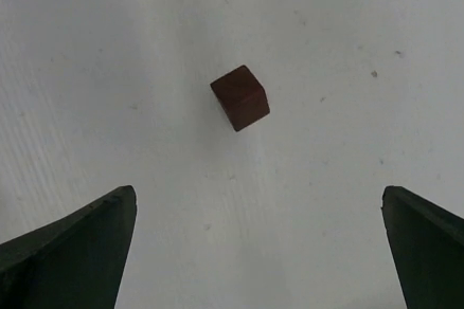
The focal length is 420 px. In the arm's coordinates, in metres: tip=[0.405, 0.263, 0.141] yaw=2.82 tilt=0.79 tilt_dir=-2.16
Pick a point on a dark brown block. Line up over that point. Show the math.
Dark brown block: pixel (238, 90)
Spot straight below the gripper: (208, 132)
Gap right in the image ~ 0.020 m
Gap up in the image ~ 0.030 m
Image right, in the arm's axes = (cos(yaw), sin(yaw)) = (cos(2.82), sin(2.82)) = (-0.949, 0.316)
Image up, in the arm's axes = (-sin(yaw), cos(yaw)) = (-0.316, -0.949)
Move = gap right * image right + gap up * image up = 0.020 * (-0.949, 0.316) + 0.030 * (-0.316, -0.949) = (-0.028, -0.022) m
Goal = tip + move = (0.405, 0.263) + (-0.028, -0.022) = (0.377, 0.241) m
Distance to move = sqrt((-0.028)**2 + (-0.022)**2) = 0.036 m
Lined up to begin with (within 0.02 m)? 0.036 >= 0.02, so no
